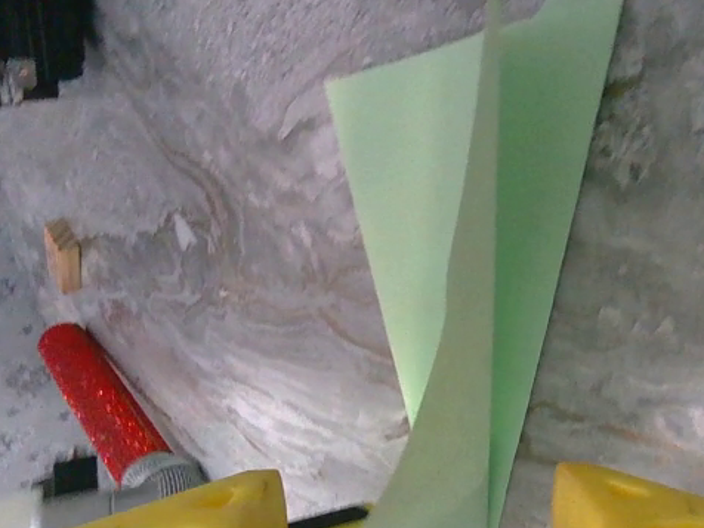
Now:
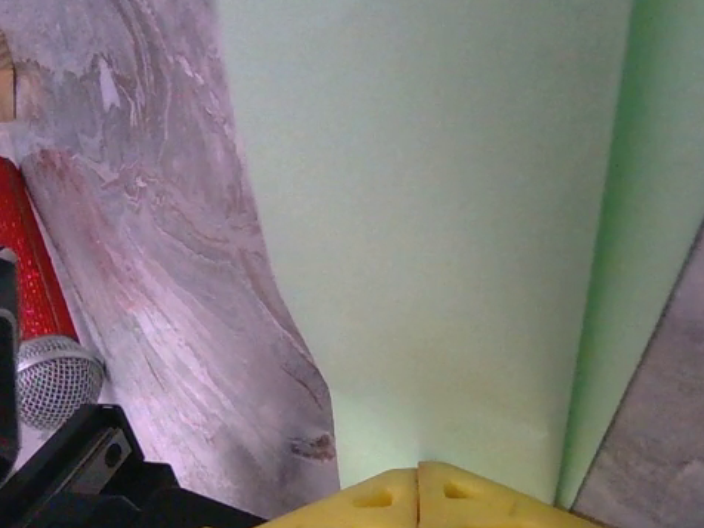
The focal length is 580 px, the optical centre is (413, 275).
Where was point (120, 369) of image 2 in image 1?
[218, 461]
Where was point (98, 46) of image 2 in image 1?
[171, 206]
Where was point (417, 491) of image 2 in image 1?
moved
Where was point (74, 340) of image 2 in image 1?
[170, 453]
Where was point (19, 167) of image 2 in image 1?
[86, 327]
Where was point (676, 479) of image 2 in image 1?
[597, 322]
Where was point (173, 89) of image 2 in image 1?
[245, 217]
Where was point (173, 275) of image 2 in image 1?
[263, 353]
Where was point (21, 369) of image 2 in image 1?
[137, 484]
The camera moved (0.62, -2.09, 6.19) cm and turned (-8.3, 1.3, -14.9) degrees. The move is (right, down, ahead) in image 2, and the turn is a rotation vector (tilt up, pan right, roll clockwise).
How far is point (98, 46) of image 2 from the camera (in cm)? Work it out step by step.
Same point in image 1: (171, 206)
Lens distortion: small
With the camera's turn undone = (171, 206) rotated by (8.3, -1.3, 14.9) degrees = (185, 53)
Shift in x = 185 - 98 = 87 px
Pixels from centre = 185 - 413 = -228 px
Depth = (focal length · move right - pixels from centre · move ahead) / shift = (580 · 0.62 - (-228) · 6.19) / 87 = (359.6 - (-1411.32)) / 87 = 1770.92 / 87 = 20.4 cm
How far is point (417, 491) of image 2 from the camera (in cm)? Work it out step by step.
Same point in image 1: it moved, so can't triangulate
Depth ≈ 8.1 cm
